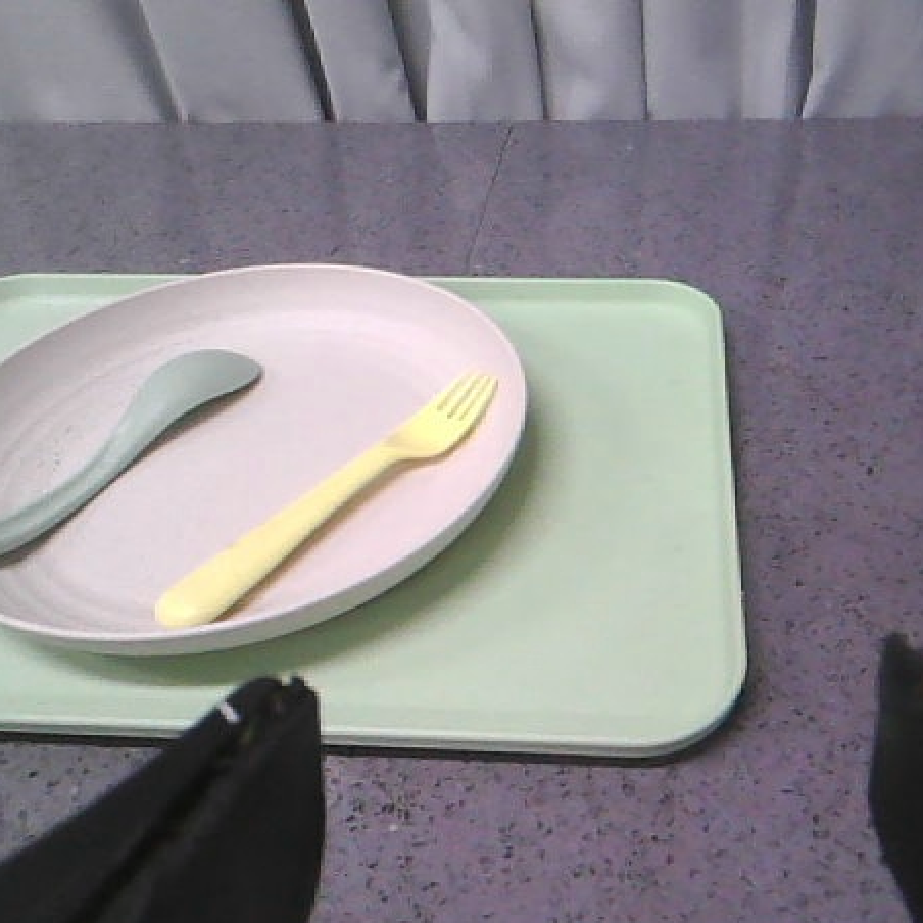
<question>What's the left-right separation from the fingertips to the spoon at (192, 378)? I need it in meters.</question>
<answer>left by 0.165 m</answer>
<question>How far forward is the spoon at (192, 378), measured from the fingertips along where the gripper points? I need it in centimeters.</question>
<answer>~31.6 cm</answer>
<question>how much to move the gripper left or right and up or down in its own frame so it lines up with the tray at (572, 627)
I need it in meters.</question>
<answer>left by 0.003 m, down by 0.098 m</answer>
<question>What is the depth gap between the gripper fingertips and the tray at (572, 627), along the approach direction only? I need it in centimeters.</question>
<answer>~19.9 cm</answer>
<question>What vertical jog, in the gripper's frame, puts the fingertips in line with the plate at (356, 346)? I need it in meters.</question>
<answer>down by 0.039 m</answer>
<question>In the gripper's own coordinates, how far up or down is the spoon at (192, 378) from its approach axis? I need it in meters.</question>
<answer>down by 0.045 m</answer>
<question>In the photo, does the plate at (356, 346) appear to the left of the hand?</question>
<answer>yes</answer>
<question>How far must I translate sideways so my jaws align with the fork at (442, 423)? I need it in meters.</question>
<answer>left by 0.057 m</answer>
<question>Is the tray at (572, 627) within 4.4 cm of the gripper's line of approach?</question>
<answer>no</answer>
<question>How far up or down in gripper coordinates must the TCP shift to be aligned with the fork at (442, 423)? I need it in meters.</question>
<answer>down by 0.057 m</answer>
